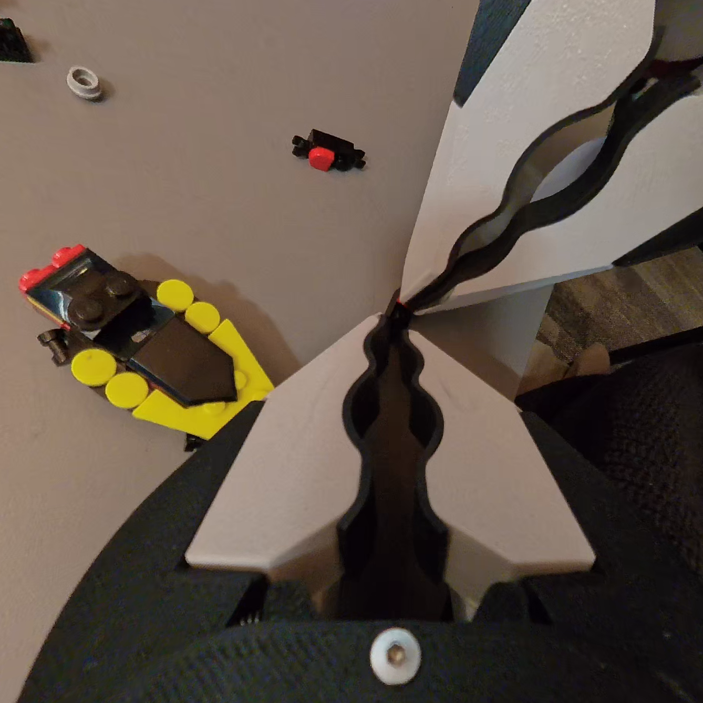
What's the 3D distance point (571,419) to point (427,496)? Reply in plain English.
Just about 13.7 cm.
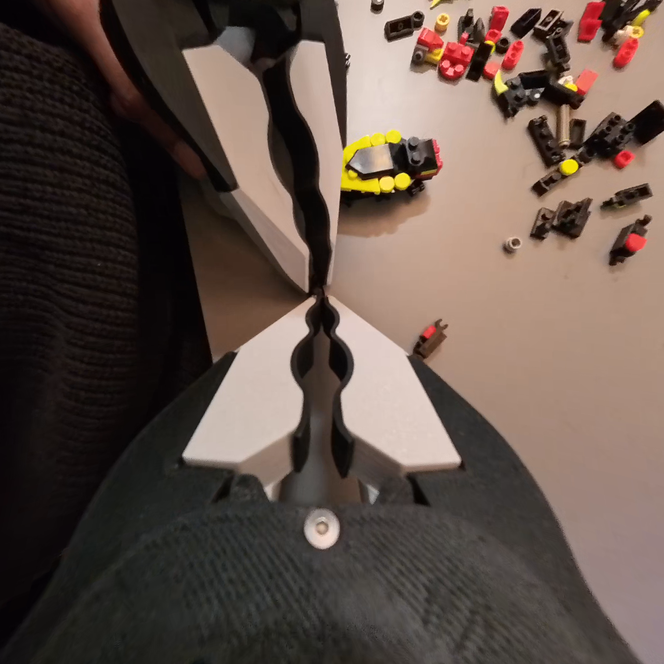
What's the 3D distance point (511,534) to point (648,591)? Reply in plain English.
Just about 18.5 cm.
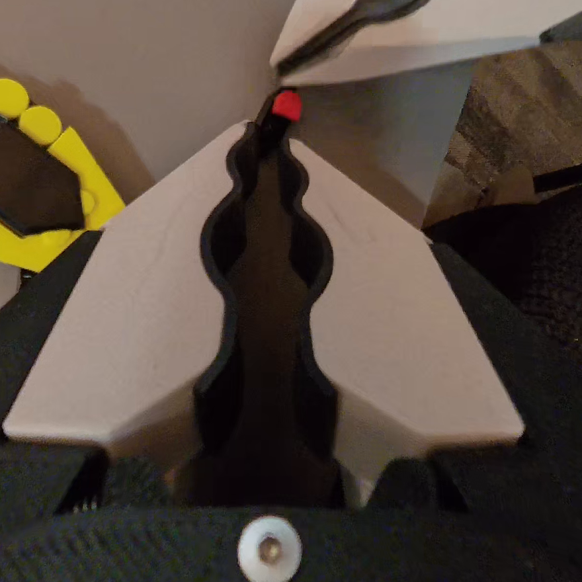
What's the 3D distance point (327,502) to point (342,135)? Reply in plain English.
Just about 10.8 cm.
